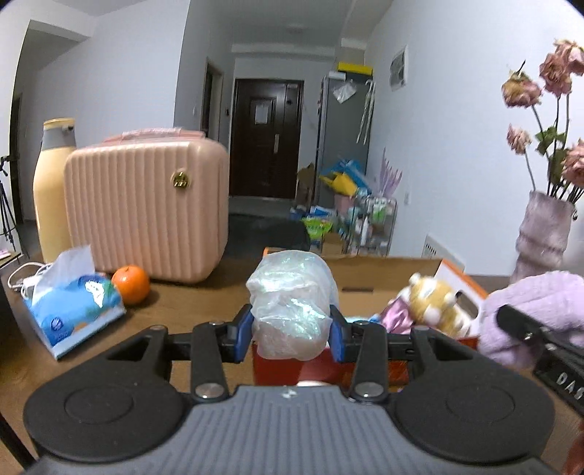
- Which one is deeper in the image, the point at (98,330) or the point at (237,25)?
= point at (237,25)
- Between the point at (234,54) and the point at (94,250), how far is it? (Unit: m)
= 4.73
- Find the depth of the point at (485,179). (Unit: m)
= 0.90
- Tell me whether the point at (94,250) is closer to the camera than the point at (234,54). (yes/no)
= yes
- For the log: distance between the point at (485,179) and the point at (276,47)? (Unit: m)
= 4.13
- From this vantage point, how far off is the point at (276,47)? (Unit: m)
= 3.61
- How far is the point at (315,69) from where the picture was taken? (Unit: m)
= 3.96
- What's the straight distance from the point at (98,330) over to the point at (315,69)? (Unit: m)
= 4.84
